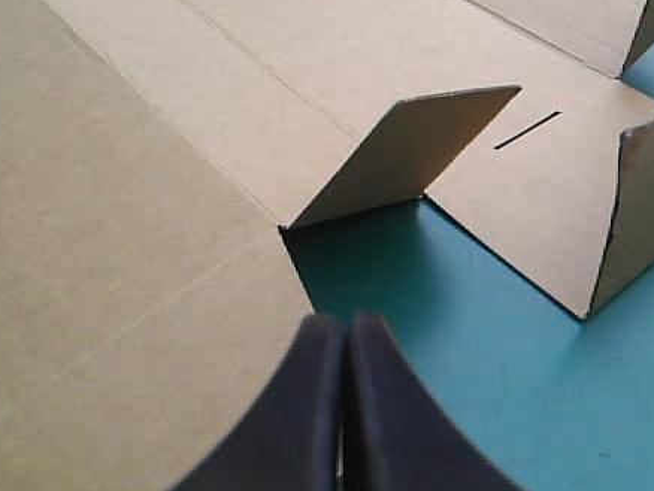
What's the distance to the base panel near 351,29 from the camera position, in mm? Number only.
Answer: 501
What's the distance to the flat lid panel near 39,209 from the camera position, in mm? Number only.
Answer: 354
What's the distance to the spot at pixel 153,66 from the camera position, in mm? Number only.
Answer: 447
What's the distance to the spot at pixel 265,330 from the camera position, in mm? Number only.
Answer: 323
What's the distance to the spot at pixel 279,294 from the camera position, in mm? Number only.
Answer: 337
